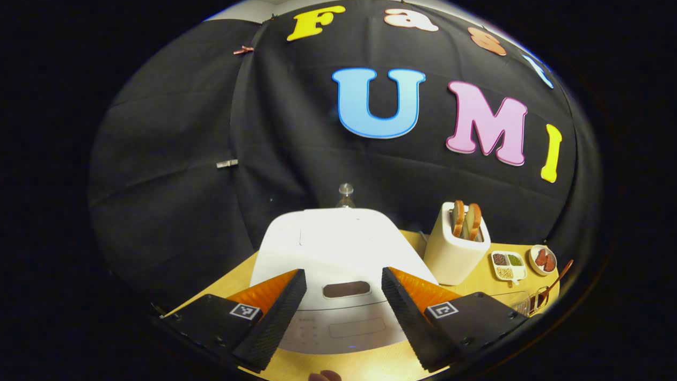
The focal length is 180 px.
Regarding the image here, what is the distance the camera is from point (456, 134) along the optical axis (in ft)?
1.417

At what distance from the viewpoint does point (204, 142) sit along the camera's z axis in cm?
55.9

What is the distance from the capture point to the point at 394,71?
0.423 m

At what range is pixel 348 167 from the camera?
603 millimetres

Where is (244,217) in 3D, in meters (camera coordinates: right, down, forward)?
(-0.527, 0.168, 0.844)

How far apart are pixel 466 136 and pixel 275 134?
71.9cm

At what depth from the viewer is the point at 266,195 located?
78.7 centimetres

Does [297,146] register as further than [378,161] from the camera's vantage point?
Yes

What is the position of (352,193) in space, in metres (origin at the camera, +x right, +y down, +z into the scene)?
(0.054, 0.012, 0.634)

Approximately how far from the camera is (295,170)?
0.683 metres

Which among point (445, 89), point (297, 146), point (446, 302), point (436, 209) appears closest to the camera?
point (446, 302)

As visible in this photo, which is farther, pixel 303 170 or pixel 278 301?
pixel 303 170

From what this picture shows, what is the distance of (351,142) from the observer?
22.38 inches

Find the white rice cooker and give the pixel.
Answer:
(339, 243)

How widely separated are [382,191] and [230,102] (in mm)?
828

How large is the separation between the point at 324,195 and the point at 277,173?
24.0 cm

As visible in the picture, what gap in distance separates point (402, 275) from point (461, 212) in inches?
10.63

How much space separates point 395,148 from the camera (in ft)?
1.730
